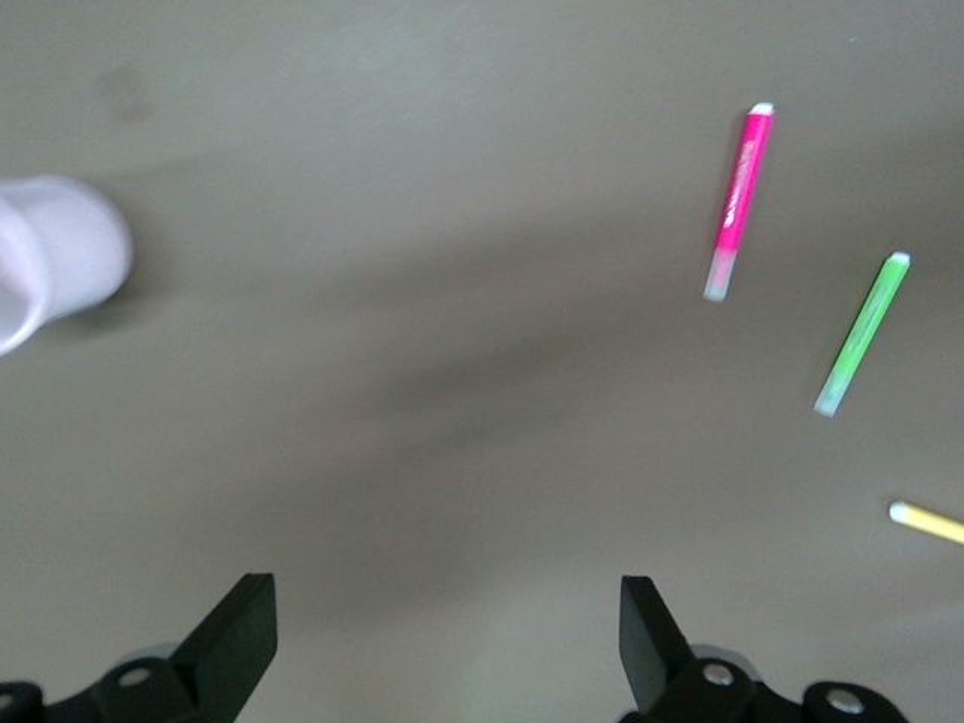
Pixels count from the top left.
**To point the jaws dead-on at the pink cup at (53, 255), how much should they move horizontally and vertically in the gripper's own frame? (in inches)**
Shift 8.7 inches left and 4.3 inches up.

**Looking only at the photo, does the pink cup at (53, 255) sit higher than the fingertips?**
Yes.

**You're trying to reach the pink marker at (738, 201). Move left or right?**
My answer: right.

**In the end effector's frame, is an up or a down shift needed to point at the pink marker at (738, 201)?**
It's up in the gripper's frame.

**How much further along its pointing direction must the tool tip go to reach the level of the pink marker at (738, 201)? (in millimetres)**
About 255 millimetres along the axis.

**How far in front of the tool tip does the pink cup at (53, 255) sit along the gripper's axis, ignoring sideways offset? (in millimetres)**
That'd be 152 millimetres.

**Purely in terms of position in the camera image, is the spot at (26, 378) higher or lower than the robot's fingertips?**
The spot at (26, 378) is higher in the camera image.

